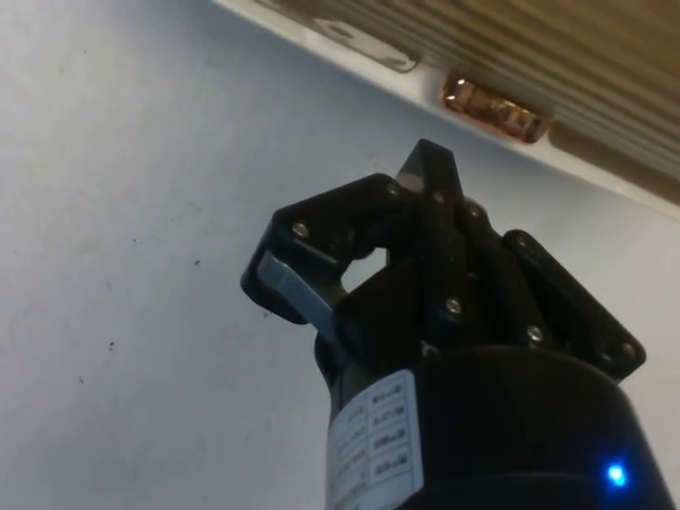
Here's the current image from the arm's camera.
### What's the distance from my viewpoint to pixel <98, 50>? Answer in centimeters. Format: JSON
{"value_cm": 35.0}

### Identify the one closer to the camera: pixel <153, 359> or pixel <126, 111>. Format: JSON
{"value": "pixel <126, 111>"}

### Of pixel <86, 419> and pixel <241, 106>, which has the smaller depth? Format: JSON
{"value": "pixel <241, 106>"}

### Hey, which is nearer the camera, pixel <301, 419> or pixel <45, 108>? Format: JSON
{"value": "pixel <45, 108>"}

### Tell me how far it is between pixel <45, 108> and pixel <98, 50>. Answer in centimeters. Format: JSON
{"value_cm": 4.4}

